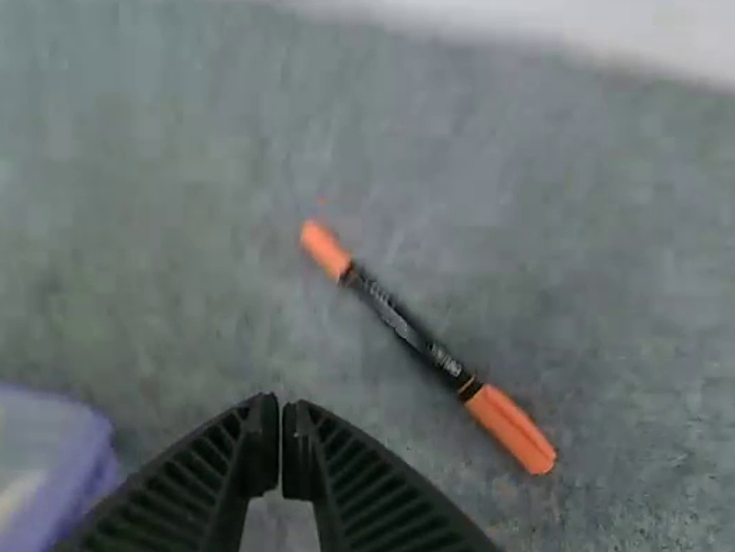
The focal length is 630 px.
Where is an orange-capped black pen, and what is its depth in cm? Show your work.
Location: (429, 348)
Opposite edges: (305, 222), (553, 469)
Apparent size = sqrt((553 - 305)^2 + (469 - 222)^2) = 350 px
Physical size ≈ 13.8 cm
Distance = focal length * physical size / apparent size = 630 * 13.8 / 350 = 24.8 cm
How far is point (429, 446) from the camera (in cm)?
24.5
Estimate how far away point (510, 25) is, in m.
0.306
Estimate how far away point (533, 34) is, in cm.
30.5
